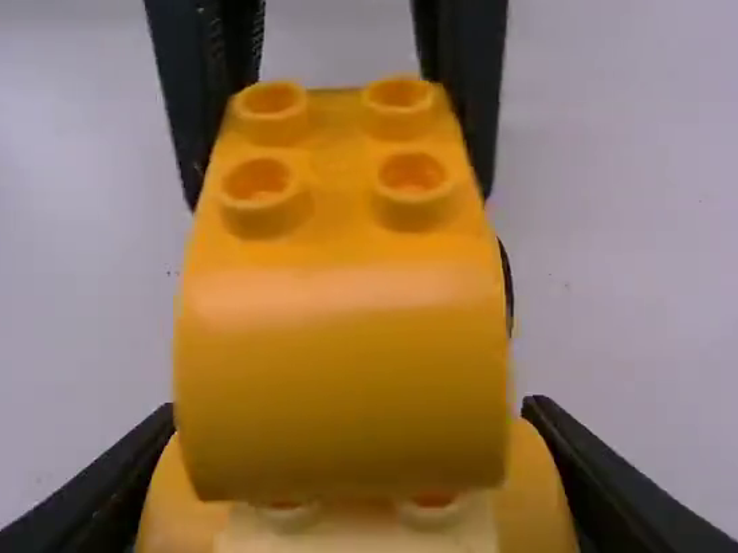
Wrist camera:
**Question:** How far are the pincers' tips from the pale studded brick near <356, 534>? Use centimeters. Answer in a sentence.
**Answer:** Distance is 3.6 centimetres.

